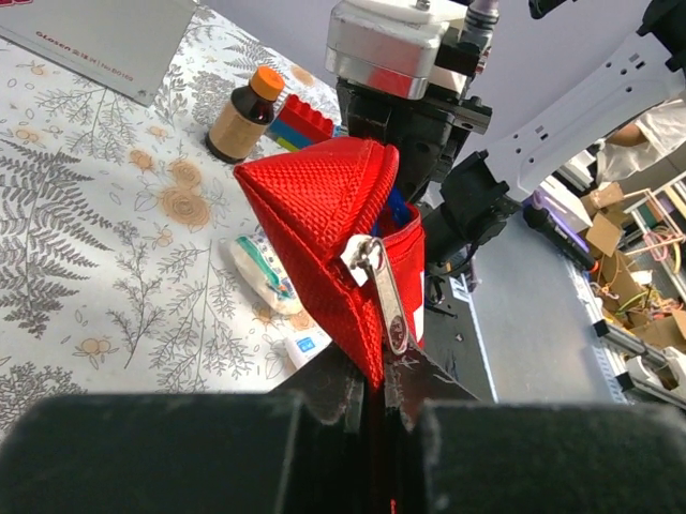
From the viewpoint of this photo, the surface at <622, 47> is 42 centimeters away.
The depth of the surface at <407, 132> is 23 centimeters.
The depth at the surface at <79, 357> is 30 centimeters.
